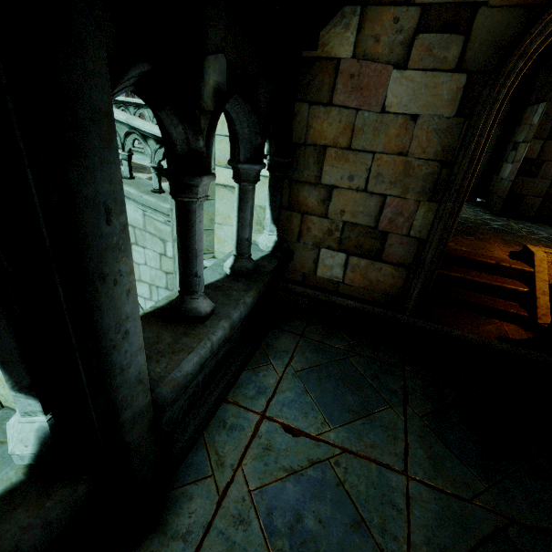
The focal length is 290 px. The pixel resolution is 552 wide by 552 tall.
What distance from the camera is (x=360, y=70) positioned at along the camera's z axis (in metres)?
3.24

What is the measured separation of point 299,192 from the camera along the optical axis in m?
4.06

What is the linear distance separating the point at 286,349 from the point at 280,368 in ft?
1.10

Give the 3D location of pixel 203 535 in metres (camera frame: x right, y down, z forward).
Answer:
(-0.50, 1.81, 2.07)

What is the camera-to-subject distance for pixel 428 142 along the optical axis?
3296 mm

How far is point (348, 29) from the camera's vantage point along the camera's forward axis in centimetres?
313

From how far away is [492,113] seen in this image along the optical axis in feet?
9.58

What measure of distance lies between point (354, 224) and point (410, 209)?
71 centimetres

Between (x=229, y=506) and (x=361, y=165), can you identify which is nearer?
(x=229, y=506)

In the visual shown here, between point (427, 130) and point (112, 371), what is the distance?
3737 millimetres

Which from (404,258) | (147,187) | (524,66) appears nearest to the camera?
(524,66)

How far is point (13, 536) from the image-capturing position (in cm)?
124

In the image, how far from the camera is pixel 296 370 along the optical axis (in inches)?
138

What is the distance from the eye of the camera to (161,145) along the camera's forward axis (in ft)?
16.5

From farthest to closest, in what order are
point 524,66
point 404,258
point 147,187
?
point 147,187
point 404,258
point 524,66

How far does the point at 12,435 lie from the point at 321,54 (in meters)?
4.24

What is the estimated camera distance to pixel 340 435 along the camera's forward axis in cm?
284

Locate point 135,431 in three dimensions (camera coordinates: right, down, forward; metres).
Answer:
(-0.79, 0.88, 1.67)

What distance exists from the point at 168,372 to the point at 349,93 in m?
3.50

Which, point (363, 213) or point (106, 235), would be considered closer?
point (106, 235)

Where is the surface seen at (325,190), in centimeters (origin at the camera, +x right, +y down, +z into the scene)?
(67, -116, 392)

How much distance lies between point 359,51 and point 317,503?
14.4 ft

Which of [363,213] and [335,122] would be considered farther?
[363,213]
